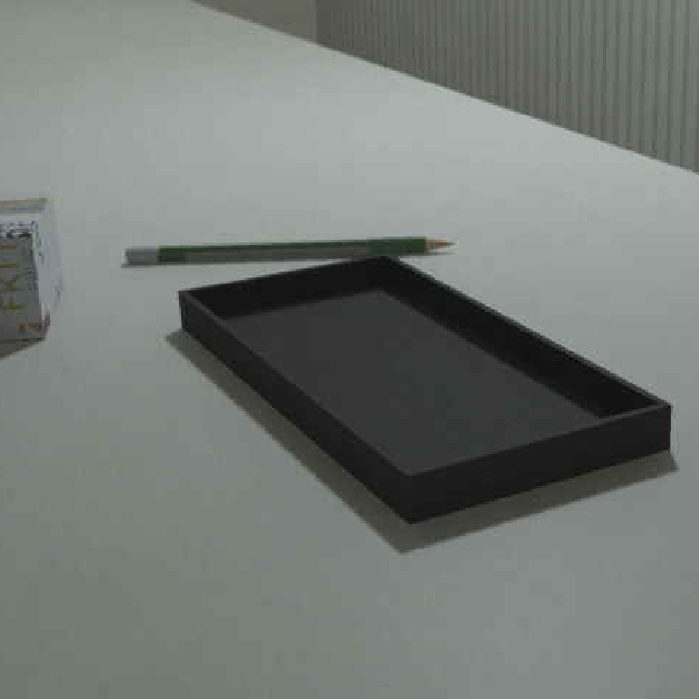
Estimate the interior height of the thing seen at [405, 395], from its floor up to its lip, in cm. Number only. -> 1
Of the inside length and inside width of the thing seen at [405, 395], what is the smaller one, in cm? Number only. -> 8
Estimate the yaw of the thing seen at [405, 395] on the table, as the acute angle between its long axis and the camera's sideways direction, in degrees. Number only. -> 64
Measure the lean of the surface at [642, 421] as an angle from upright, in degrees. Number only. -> 1
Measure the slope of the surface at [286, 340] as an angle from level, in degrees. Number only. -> 0
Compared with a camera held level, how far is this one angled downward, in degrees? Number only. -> 21
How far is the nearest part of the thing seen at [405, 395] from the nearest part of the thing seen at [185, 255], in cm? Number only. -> 4
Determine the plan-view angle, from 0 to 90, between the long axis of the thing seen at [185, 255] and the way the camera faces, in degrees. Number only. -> 88
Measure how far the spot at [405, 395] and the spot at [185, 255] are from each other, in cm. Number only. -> 18
